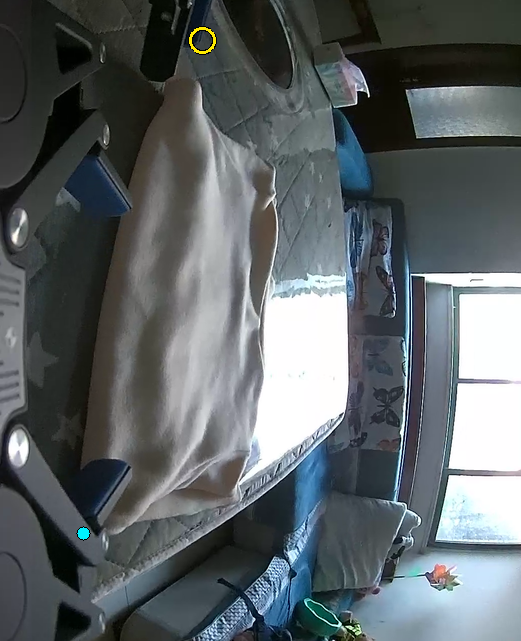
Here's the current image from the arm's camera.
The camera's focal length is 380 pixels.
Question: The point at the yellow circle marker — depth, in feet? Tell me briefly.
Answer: Looks like 0.9ft.

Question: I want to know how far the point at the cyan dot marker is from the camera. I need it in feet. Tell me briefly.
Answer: Approximately 0.2ft.

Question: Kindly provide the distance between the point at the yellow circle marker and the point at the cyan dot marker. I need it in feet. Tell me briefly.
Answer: 1.2ft

